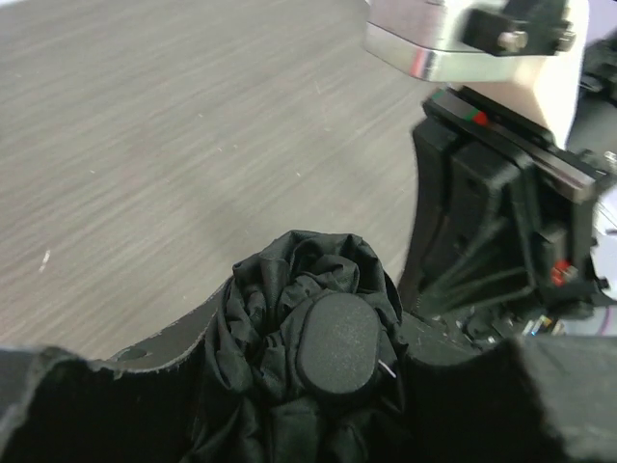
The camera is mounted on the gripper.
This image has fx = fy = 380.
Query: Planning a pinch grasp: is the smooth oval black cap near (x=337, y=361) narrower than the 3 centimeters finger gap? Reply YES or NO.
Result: YES.
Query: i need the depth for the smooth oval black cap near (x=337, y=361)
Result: I'd estimate 7.6 centimeters.
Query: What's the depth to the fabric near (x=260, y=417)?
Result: Looks like 7.7 centimeters.
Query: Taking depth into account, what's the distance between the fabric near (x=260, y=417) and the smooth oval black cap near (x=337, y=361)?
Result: 2.0 centimeters or so.
